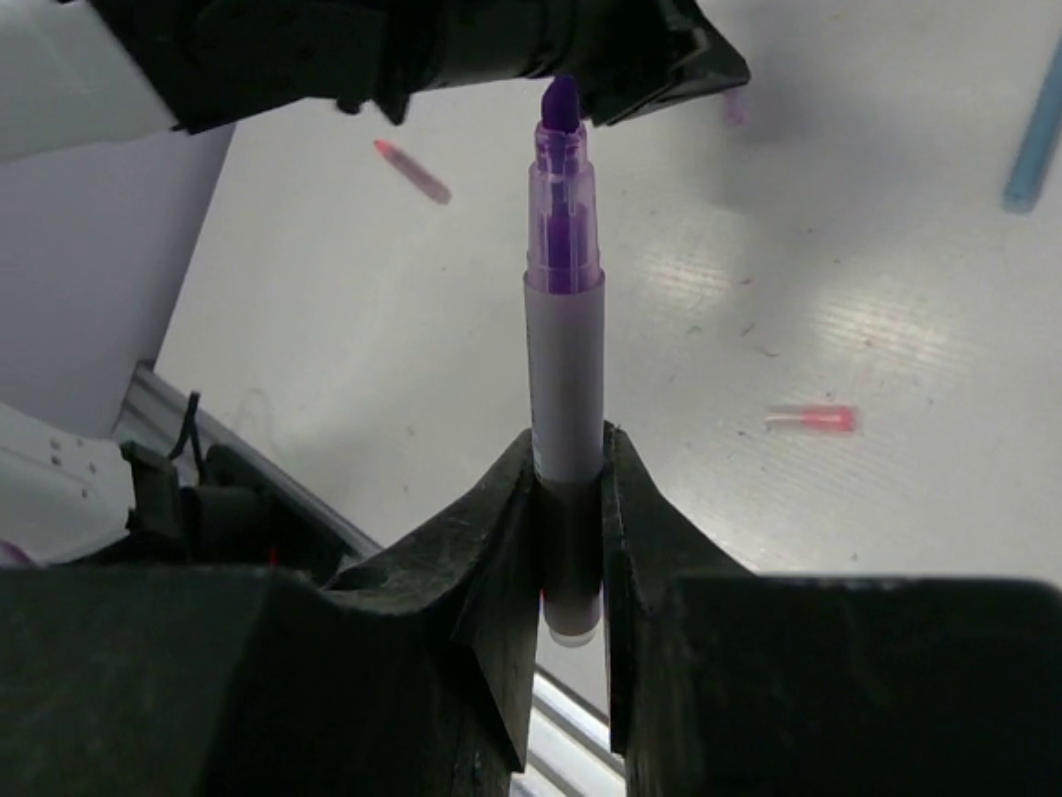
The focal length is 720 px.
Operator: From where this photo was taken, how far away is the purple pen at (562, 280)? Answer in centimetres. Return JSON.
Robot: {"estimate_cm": 9.4}
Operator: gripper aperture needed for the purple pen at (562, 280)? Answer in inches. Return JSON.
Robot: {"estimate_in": 0.4}
